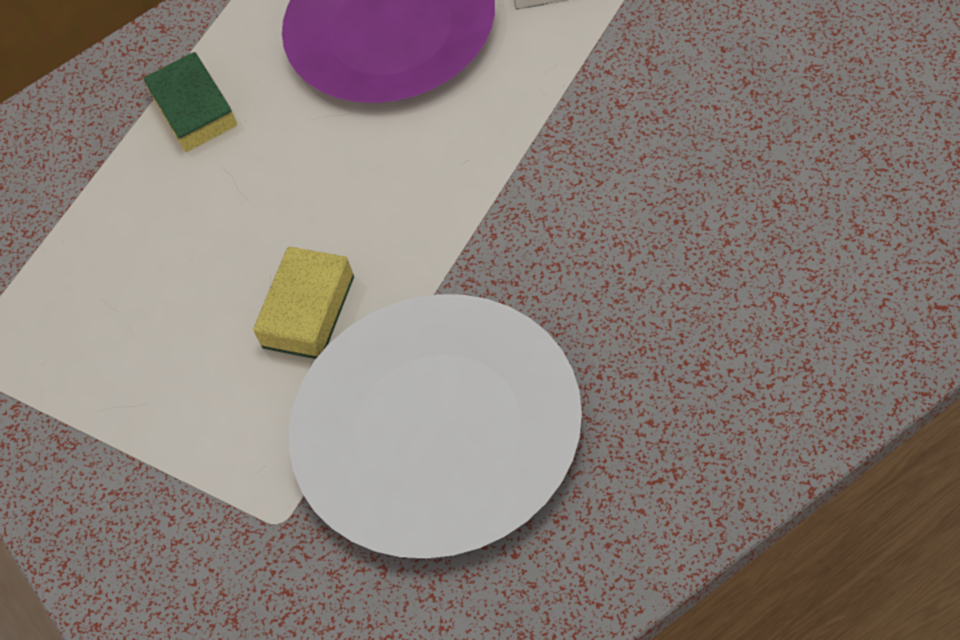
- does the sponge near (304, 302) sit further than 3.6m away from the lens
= no
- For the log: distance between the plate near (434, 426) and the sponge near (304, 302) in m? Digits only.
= 0.18
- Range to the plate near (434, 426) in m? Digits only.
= 1.52
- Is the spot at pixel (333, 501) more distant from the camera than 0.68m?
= yes
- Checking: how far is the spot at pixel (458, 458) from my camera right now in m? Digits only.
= 1.50
